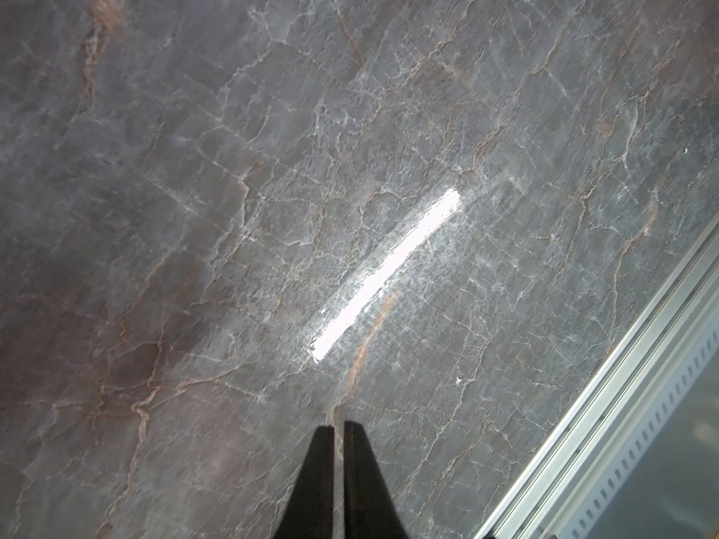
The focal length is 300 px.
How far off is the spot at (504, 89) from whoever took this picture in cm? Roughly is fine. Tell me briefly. Around 17 cm.
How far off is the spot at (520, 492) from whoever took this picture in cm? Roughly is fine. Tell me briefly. Around 25 cm.
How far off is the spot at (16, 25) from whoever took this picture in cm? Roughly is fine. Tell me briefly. Around 9 cm.
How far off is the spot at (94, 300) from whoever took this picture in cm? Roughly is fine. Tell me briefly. Around 12 cm.
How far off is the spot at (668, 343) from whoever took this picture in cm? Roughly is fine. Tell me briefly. Around 30 cm.
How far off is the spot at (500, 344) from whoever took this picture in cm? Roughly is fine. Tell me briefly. Around 21 cm.
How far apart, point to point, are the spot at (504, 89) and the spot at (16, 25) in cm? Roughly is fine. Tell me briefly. Close to 21 cm.
